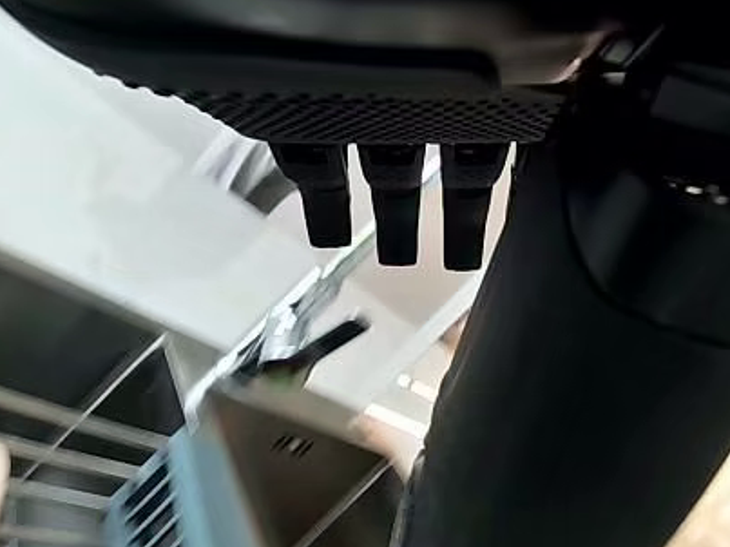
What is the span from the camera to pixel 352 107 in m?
0.073

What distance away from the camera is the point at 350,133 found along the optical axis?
83mm

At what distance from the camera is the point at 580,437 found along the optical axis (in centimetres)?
7.1

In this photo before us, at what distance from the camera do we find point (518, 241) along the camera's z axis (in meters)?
0.070

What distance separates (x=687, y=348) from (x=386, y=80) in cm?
4.6

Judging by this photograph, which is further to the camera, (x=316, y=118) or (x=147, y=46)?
(x=316, y=118)

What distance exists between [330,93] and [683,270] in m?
0.045

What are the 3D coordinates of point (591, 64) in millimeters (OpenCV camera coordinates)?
(25, -23, 57)

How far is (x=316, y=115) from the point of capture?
0.256 ft

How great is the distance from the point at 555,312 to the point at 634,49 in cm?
3.1

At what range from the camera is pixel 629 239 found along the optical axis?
2.28 inches

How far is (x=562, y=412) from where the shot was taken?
0.070 meters

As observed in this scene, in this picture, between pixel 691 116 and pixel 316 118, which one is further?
pixel 316 118

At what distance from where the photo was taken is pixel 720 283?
0.056 meters

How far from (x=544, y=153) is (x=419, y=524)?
66 mm

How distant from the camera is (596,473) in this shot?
0.072m

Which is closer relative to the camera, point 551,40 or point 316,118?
point 551,40

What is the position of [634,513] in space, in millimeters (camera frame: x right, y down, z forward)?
(38, 34, 74)

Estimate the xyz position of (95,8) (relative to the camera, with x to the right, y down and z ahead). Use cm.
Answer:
(-2.5, -2.5, 5.4)
